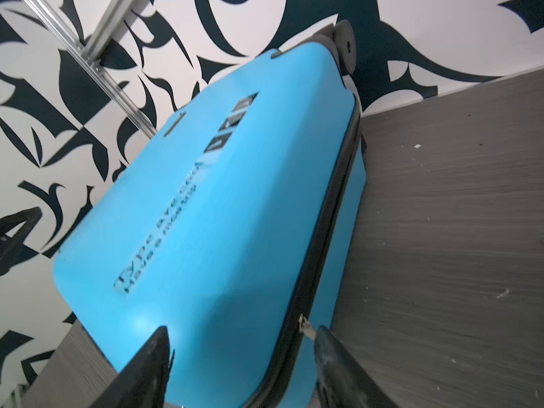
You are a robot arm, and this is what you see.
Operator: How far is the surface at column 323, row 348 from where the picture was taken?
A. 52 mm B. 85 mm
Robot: B.
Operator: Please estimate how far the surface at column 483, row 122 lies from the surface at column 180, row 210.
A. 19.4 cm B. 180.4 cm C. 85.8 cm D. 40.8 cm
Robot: D.
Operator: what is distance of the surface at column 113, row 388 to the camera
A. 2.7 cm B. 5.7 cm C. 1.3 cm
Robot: B.
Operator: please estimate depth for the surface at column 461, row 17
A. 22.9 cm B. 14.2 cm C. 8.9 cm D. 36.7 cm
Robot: D.
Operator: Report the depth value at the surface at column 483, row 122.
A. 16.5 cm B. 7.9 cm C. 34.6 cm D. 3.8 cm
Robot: C.
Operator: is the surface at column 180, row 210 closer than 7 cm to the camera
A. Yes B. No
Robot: B.
